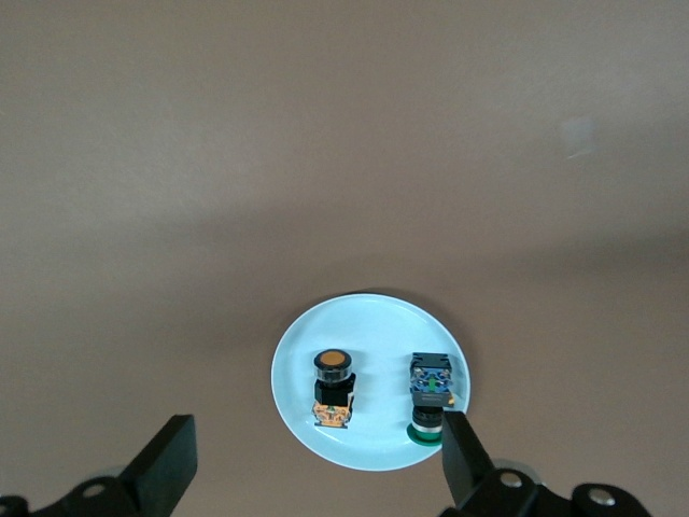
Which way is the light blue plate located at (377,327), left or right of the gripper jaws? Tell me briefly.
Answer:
Should be right.
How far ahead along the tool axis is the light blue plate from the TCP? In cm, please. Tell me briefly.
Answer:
The light blue plate is 22.0 cm ahead.
